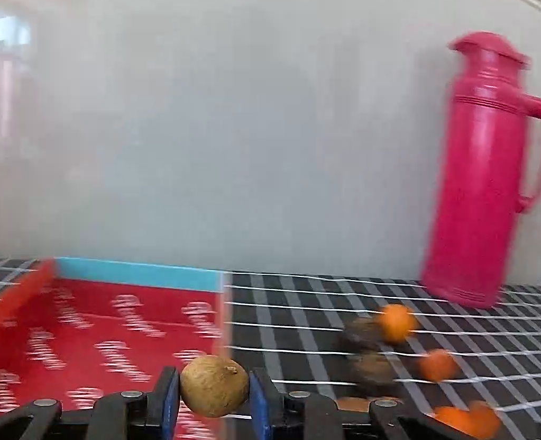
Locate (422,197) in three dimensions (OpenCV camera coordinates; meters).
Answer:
(0.231, -0.039, 0.570)

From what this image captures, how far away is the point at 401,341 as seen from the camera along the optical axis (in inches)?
14.14

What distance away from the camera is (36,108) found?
1.538 ft

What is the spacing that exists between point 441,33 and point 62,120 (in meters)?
0.571

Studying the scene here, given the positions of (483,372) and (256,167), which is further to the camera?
(256,167)

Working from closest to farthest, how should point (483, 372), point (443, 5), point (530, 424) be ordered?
point (530, 424)
point (483, 372)
point (443, 5)

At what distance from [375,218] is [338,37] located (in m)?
0.264

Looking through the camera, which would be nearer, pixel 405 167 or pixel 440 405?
pixel 440 405

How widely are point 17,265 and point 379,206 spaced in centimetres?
51.2

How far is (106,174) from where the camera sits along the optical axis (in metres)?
0.503

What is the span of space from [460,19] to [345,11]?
0.664 feet

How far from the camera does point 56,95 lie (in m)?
0.471

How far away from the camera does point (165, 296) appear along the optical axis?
0.344 meters

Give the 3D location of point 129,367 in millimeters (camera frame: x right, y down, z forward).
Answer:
(-107, 111, 273)

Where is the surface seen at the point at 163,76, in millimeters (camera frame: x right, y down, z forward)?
(-135, -195, 490)

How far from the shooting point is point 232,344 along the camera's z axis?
1.094ft

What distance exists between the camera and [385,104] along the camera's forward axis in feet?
1.760

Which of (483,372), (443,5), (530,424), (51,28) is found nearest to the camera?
(530,424)

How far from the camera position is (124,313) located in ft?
1.124

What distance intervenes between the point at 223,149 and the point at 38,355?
0.348 metres

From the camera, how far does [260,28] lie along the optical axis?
0.494 metres

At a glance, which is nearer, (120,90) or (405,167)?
(120,90)

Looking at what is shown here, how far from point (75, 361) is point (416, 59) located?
1.889 ft
